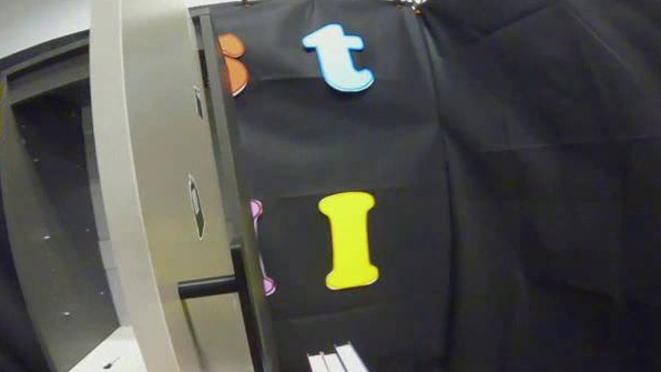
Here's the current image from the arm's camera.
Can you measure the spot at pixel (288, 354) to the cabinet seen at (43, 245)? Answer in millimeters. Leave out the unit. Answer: 770
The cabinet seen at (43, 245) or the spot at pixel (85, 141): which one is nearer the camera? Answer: cabinet seen at (43, 245)
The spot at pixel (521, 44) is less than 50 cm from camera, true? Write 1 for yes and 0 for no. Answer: 0
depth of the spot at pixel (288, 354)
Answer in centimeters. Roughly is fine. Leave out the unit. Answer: 96
